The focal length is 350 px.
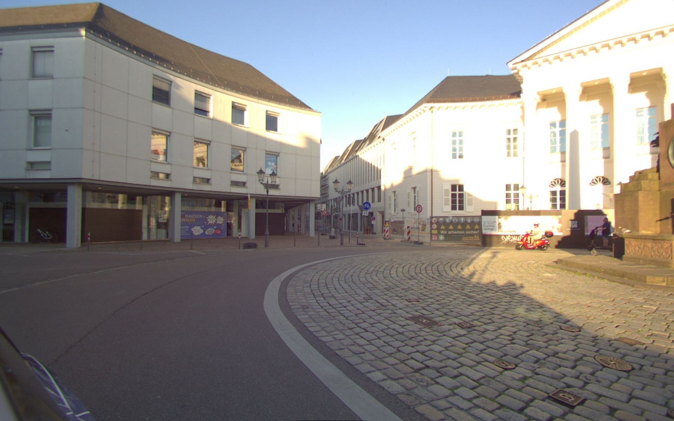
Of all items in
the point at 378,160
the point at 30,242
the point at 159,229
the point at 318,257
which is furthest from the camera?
the point at 378,160

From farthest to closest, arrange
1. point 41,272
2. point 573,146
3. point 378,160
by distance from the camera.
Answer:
point 378,160
point 573,146
point 41,272

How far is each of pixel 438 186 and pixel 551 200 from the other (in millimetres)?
9925

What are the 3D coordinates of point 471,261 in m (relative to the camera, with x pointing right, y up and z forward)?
(4.62, -1.68, 11.60)

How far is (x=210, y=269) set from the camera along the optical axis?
1063 centimetres

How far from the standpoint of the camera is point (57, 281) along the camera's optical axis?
869cm

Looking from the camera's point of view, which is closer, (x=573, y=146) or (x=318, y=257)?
(x=318, y=257)

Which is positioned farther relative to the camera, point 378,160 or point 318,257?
point 378,160

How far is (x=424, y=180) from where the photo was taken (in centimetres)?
3564

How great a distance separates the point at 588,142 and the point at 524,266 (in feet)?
87.6

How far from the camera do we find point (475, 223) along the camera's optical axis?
24.7m

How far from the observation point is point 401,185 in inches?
1619

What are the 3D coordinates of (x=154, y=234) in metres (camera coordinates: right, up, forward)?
(-13.48, -1.85, 26.58)

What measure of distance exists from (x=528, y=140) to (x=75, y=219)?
32912 millimetres

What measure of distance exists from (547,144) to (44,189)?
38.8 metres

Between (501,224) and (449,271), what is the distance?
56.6 ft

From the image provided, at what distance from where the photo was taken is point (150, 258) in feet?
47.6

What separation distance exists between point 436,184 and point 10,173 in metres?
32.2

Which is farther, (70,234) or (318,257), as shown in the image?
(70,234)

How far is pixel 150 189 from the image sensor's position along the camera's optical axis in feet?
74.6

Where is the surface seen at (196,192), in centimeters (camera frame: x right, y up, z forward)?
(-993, 123, 2564)

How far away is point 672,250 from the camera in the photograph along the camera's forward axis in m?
7.78

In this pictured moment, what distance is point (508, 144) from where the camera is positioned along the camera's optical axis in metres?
34.2
